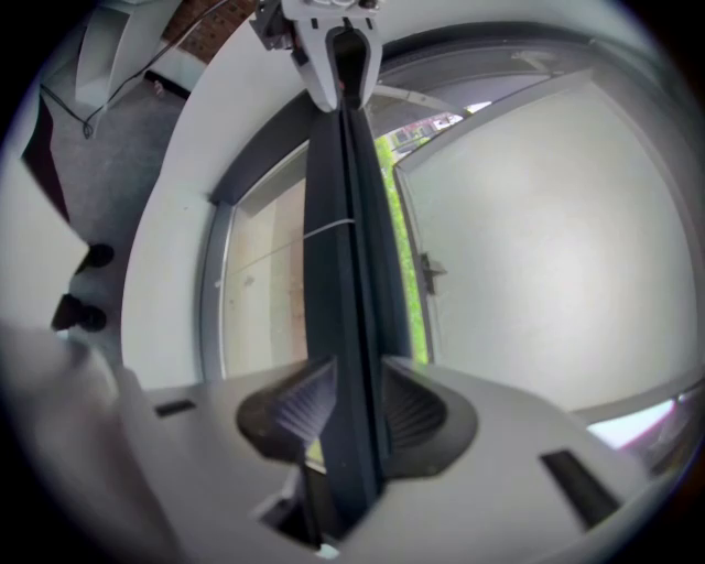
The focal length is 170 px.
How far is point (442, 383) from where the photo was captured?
6.5 cm

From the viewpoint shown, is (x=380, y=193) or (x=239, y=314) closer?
(x=380, y=193)

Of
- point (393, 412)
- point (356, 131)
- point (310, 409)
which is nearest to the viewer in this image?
point (310, 409)

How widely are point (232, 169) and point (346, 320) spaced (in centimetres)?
70.0

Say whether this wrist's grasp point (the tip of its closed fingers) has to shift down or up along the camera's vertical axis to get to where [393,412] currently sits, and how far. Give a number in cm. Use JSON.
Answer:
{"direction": "down", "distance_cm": 4.1}

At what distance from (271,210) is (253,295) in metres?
0.38

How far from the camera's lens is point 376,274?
6.05 inches

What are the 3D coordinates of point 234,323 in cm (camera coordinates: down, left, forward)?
(18.8, 49.5, 57.6)

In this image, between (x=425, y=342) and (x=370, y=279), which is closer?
(x=370, y=279)

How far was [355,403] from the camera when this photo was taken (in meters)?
0.14

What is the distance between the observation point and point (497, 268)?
0.32m

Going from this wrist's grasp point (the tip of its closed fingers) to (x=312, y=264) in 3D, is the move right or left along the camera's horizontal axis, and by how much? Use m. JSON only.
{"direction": "left", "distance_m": 0.047}

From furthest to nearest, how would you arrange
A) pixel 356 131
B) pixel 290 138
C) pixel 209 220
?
pixel 209 220 > pixel 290 138 > pixel 356 131

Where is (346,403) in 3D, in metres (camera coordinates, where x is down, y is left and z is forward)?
(0.126, 0.009, 0.141)

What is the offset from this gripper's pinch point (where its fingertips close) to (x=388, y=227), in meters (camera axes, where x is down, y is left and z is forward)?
(-0.101, -0.039, 0.048)

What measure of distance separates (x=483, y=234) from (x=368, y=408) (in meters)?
0.43

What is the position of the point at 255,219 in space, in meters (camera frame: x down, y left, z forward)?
(-0.278, 0.485, 0.707)

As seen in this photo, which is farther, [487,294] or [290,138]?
[290,138]

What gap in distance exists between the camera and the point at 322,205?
20.6 centimetres

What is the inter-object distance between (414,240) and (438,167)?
261 millimetres

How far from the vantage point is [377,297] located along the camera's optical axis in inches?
5.87

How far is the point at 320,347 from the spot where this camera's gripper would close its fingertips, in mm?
81

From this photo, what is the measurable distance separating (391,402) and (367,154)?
0.26m

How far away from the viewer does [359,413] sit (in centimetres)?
13.2

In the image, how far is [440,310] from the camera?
0.41m

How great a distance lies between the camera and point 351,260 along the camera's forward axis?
163mm

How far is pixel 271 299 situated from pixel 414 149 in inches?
28.18
